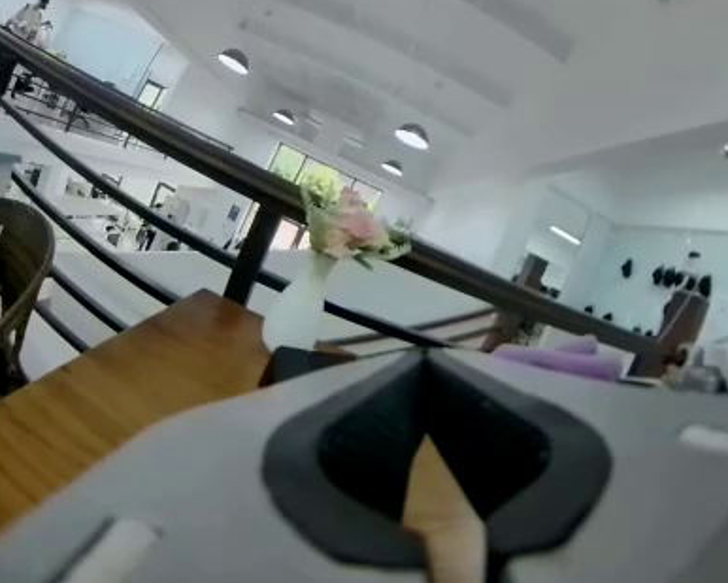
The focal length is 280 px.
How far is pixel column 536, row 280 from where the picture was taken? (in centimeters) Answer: 263.7 cm, roughly.
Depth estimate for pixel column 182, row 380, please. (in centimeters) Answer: It's roughly 47.0 cm from the lens.
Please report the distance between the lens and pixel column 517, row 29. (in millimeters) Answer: The depth is 2218 mm.
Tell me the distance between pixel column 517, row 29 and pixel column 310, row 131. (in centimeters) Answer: Estimated: 523.4 cm.
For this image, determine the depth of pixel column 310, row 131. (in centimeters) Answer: Around 623.4 cm.
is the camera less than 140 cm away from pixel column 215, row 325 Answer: yep
